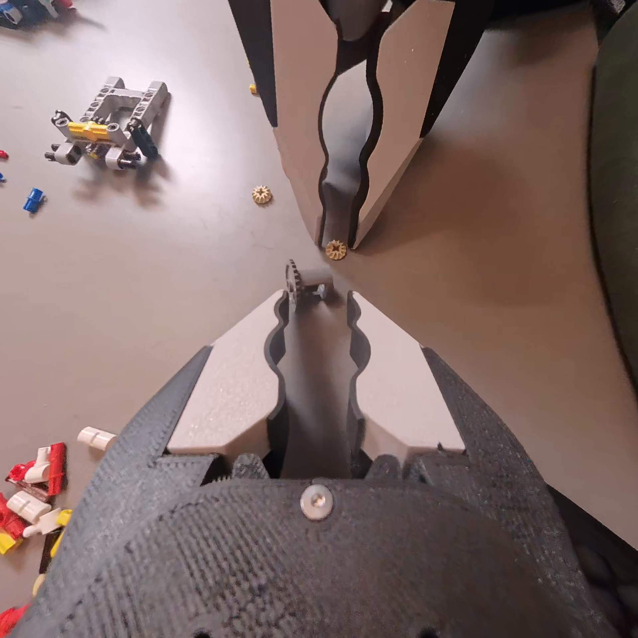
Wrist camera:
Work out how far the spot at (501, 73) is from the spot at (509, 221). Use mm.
~130 mm
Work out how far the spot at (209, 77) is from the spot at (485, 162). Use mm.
~215 mm
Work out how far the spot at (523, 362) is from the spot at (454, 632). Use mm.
~152 mm
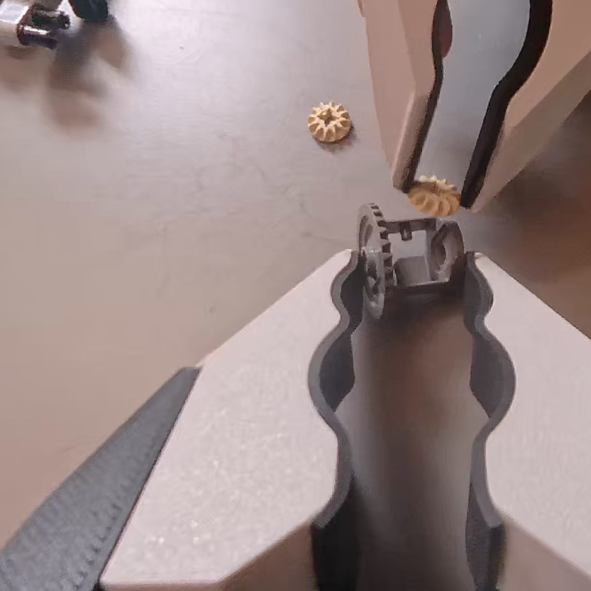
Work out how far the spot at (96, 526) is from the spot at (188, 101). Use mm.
~142 mm
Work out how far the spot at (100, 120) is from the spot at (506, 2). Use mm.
~133 mm
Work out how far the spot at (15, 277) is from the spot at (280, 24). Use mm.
~110 mm
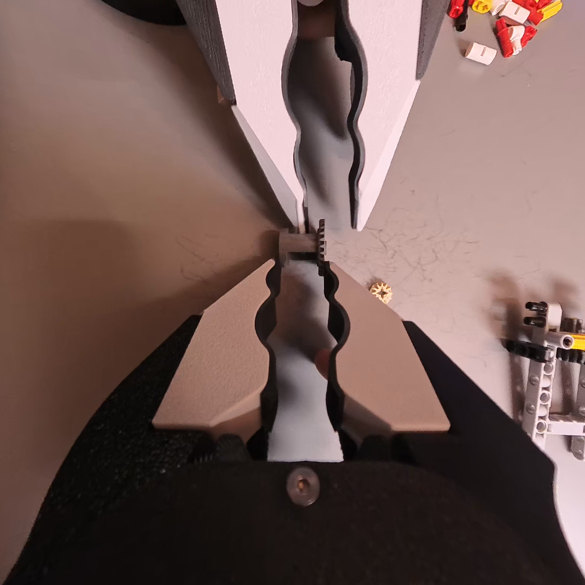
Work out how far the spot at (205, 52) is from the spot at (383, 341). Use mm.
~115 mm
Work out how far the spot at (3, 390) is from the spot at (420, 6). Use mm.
~236 mm
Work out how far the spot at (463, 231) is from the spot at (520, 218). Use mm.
~40 mm
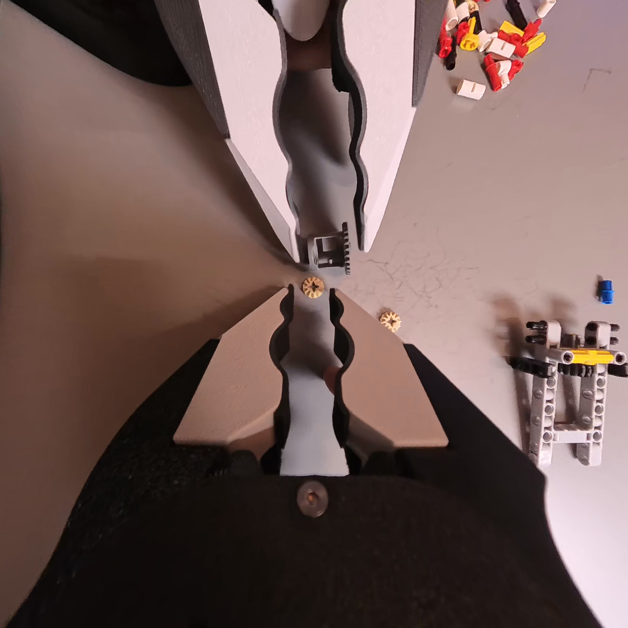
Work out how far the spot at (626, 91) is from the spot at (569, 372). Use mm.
~220 mm
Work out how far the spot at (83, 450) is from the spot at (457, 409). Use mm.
~181 mm
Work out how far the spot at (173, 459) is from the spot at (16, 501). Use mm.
~155 mm
